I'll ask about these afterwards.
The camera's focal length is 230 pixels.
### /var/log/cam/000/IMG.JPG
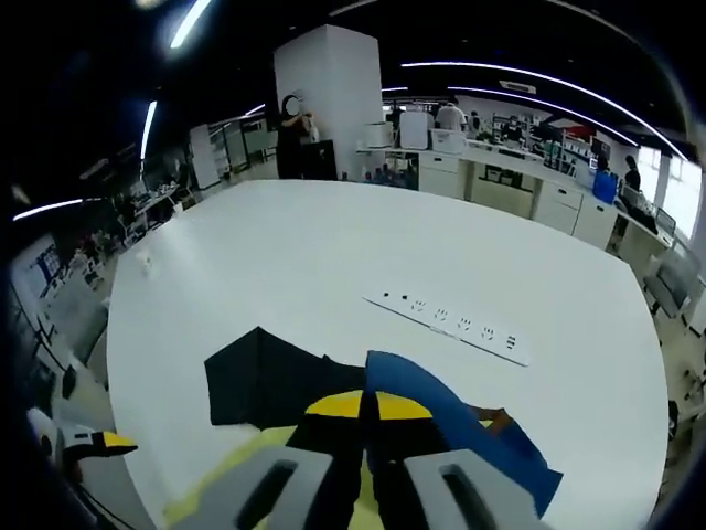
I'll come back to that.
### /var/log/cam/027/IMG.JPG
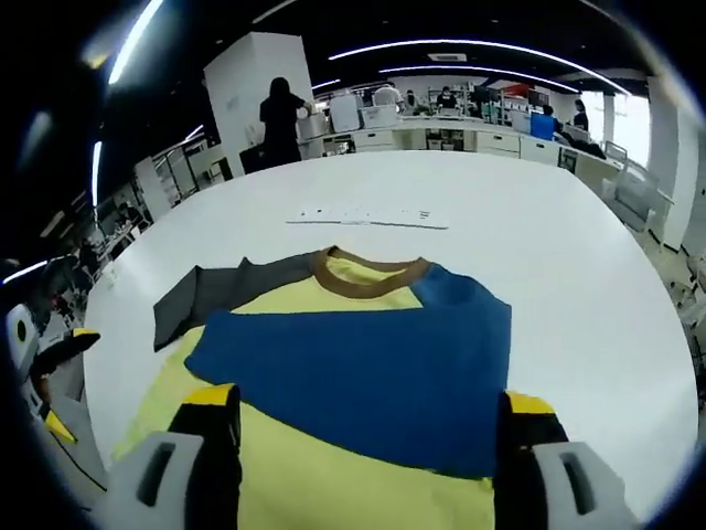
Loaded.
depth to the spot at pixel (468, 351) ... 16.4 cm.
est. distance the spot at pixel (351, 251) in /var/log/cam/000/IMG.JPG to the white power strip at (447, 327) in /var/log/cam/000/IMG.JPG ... 28.6 cm.
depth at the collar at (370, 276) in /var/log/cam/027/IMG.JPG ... 25.3 cm.
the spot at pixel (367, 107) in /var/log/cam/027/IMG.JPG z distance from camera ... 172.4 cm.
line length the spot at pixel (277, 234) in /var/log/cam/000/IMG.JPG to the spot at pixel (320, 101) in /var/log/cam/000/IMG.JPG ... 239.4 cm.
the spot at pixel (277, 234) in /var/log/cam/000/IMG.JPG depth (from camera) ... 64.7 cm.
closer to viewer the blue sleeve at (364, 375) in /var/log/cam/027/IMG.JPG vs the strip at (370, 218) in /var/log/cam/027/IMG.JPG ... The blue sleeve.
